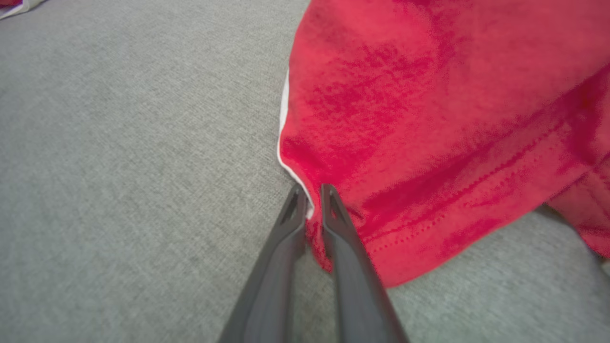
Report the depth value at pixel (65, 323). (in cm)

In this image, the depth of pixel (65, 323) is roughly 8.2 centimeters.

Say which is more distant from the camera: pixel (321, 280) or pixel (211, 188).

Checking pixel (321, 280) against pixel (211, 188), the farther from the camera turns out to be pixel (211, 188).

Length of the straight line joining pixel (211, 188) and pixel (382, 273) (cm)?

Measured point to point, pixel (211, 188) and pixel (382, 273) are 7.7 centimeters apart.

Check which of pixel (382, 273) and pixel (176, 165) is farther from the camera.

Of pixel (382, 273) and pixel (176, 165), the one sitting further away is pixel (176, 165).

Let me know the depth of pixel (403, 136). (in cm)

Pixel (403, 136) is at a depth of 9.3 centimeters.

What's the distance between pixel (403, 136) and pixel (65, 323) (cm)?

Measured point to point, pixel (403, 136) and pixel (65, 323) are 14.7 centimeters apart.

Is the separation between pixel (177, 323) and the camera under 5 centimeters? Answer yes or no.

No.

